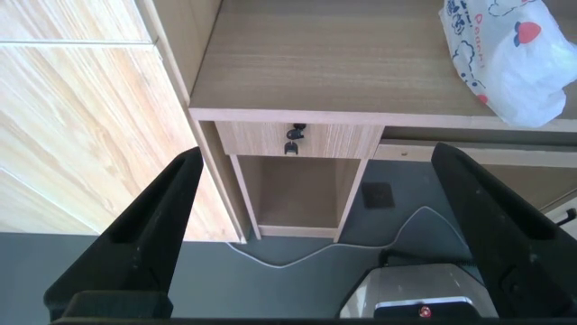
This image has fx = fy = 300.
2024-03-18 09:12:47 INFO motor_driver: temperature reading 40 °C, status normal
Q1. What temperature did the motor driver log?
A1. 40 °C

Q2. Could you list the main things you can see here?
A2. Desk, small drawer, plastic bag, cable, wooden panel, floor, black gripper fingers

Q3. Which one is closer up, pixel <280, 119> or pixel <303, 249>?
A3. Pixel <280, 119> is closer.

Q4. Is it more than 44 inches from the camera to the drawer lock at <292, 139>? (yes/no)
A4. no

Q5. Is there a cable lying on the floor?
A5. Yes, there is.

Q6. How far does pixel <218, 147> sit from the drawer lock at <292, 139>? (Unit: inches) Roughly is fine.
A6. Looks like 7 inches.

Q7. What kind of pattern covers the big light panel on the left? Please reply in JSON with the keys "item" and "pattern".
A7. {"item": "light panel on the left", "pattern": "wood grain"}

